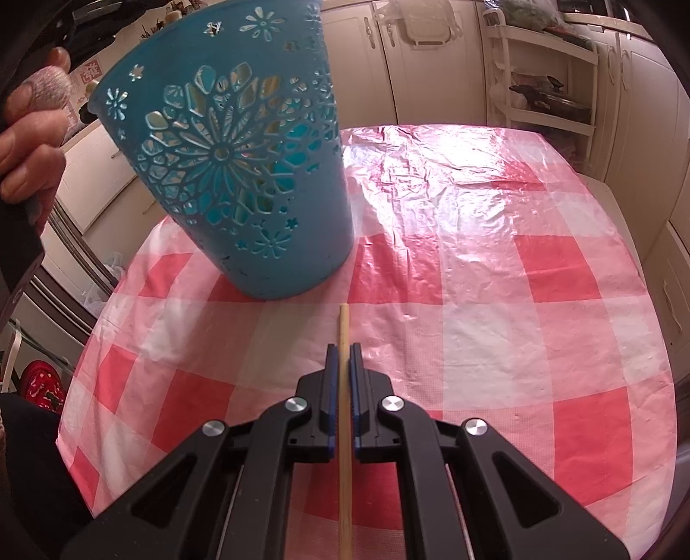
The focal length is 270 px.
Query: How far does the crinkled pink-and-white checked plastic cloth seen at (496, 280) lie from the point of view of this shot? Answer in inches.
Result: Around 5.5 in.
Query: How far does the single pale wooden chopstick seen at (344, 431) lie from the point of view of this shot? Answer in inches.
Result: Around 4.1 in.
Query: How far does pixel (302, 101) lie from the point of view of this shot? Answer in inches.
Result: Around 3.6 in.
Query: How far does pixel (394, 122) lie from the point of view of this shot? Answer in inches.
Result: Around 36.4 in.
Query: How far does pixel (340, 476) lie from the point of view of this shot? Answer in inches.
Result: Around 3.7 in.
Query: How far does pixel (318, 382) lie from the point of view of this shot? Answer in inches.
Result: Around 3.7 in.
